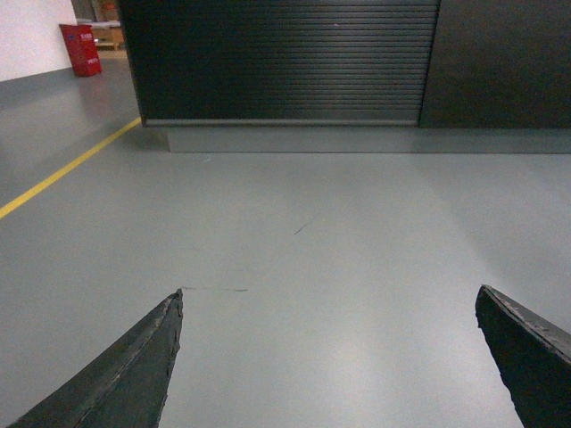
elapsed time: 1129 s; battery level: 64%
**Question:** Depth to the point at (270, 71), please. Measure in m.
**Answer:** 1.58

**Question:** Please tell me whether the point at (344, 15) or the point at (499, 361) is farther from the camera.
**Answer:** point at (344, 15)

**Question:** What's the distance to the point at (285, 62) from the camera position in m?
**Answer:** 1.57

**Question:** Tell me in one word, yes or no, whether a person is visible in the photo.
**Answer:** No

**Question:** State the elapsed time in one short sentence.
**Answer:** The elapsed time is 1129 s.

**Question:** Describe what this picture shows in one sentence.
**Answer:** A smooth grey floor stretches toward a large black structure with a ribbed middle section, with a yellow line and a red object off to the left and two dark gripper fingers at the bottom corners.

